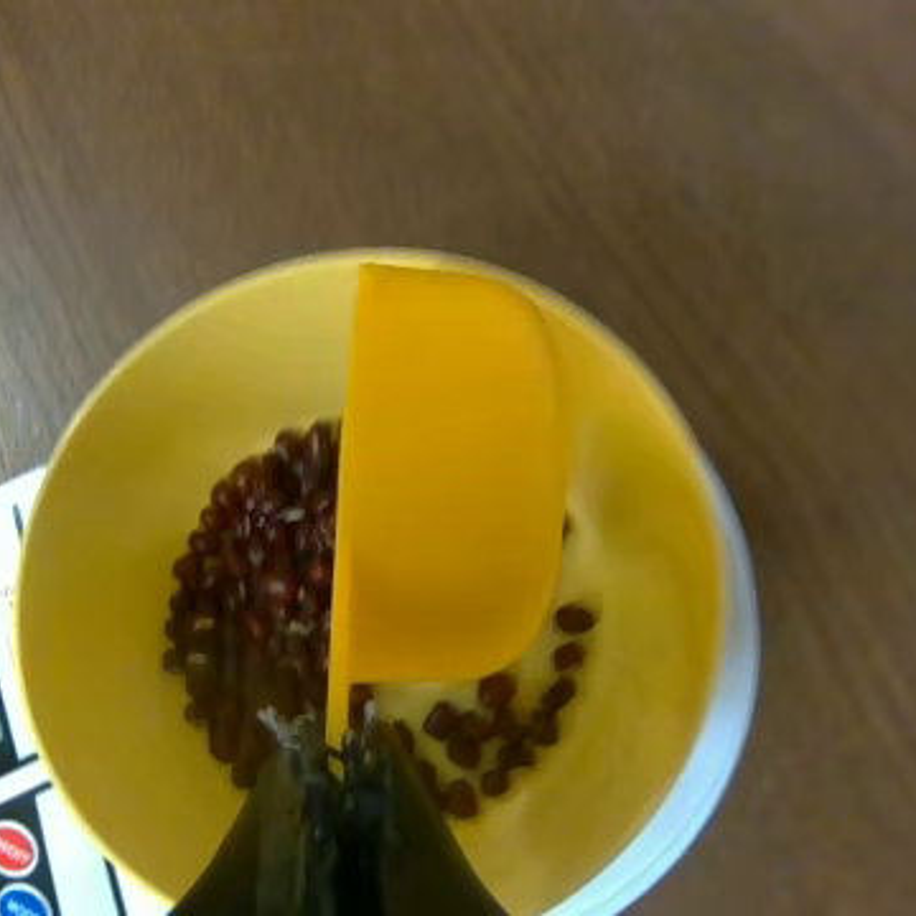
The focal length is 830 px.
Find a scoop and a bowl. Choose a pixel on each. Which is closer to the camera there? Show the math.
Scoop: pixel (451, 416), depth: about 11.0 cm
Bowl: pixel (232, 372), depth: about 17.0 cm
Depths: 11.0 < 17.0
Answer: scoop
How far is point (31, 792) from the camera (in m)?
0.19
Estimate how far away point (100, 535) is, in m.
0.16
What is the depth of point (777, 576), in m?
0.21
